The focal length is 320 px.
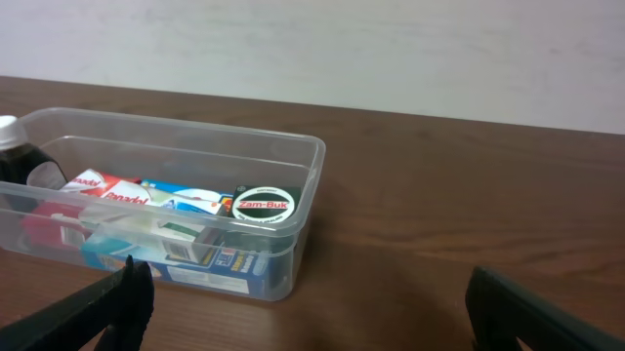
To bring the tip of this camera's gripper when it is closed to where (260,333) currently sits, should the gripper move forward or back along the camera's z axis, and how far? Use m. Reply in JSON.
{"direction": "forward", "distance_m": 0.154}

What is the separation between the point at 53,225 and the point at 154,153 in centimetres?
11.9

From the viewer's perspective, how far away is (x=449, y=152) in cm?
48.4

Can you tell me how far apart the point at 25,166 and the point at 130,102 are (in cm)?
34.1

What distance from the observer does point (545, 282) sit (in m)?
0.294

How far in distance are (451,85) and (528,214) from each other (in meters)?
0.270

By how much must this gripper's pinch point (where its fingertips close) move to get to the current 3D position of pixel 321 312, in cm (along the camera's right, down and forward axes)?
(1.0, 8.1, 17.0)

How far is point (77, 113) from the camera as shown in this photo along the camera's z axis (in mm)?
343

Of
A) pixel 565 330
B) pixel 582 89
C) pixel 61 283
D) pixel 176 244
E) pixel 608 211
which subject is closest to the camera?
pixel 565 330

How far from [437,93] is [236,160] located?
397mm

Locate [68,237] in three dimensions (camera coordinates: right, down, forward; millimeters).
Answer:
(-214, 56, 279)

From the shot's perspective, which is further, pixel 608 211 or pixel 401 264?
pixel 608 211

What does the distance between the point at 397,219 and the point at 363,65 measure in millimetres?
313

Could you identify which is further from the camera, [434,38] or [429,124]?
[429,124]

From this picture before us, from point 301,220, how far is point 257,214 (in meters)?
0.065

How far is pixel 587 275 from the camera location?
30.1cm

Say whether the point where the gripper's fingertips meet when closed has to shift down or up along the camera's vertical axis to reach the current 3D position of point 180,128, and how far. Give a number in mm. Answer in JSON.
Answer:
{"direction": "up", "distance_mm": 84}

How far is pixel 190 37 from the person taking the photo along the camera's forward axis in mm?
580

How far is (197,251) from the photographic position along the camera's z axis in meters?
0.252

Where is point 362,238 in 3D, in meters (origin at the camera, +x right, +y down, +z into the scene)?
(0.056, 0.068, 0.335)

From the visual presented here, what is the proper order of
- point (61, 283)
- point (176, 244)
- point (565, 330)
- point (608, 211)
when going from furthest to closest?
point (608, 211)
point (61, 283)
point (176, 244)
point (565, 330)

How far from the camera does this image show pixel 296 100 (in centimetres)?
61.6

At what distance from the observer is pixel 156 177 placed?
14.86 inches

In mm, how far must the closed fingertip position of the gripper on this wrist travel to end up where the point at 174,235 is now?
190

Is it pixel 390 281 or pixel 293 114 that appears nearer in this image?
pixel 390 281

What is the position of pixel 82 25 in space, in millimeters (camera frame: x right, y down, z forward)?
(-439, -287, 606)

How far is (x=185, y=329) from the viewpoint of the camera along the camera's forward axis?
25.0cm
